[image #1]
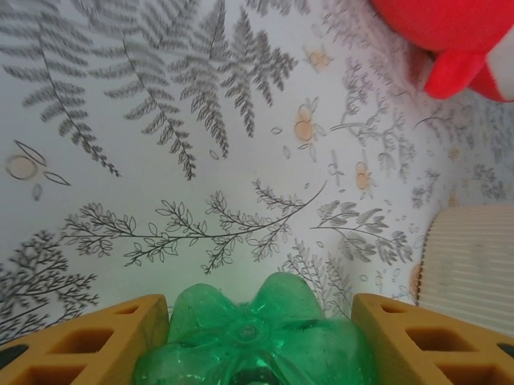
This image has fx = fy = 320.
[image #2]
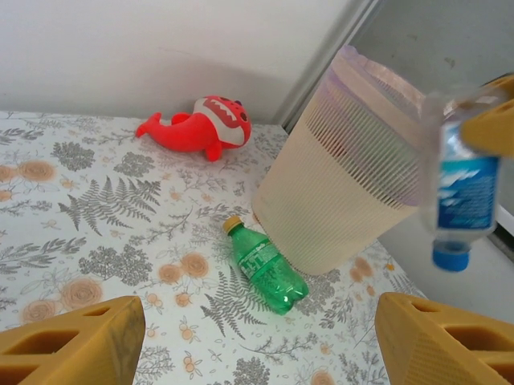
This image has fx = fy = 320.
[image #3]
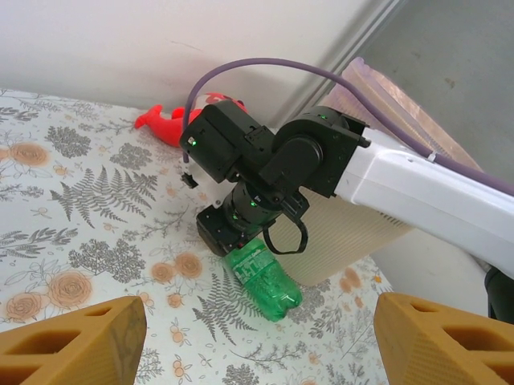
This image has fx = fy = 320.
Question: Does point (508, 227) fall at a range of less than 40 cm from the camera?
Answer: yes

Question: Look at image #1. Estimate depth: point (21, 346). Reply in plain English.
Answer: Depth: 6.4 cm.

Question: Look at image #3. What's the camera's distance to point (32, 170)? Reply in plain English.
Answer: The depth is 39.3 cm.

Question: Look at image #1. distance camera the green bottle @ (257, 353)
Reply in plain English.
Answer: Roughly 6.9 cm from the viewpoint.

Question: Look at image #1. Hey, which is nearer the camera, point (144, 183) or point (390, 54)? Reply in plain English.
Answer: Point (144, 183) is closest.

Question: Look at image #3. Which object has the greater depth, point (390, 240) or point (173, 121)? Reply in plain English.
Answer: Looks like point (173, 121).

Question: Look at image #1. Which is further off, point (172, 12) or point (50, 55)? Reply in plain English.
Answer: Point (172, 12) is further.

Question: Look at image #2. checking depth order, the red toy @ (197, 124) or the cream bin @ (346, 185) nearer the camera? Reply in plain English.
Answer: the cream bin

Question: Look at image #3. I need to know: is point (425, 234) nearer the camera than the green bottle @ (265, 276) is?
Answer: no

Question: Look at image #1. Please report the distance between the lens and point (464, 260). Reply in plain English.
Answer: Roughly 21.2 cm.

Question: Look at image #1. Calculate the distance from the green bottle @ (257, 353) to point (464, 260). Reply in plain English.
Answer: About 20.1 cm, straight-line.

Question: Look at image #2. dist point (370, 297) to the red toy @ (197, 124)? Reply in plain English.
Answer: Just about 45.6 cm.

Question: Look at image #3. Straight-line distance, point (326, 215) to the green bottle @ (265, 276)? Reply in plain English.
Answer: Around 12.2 cm, point to point.

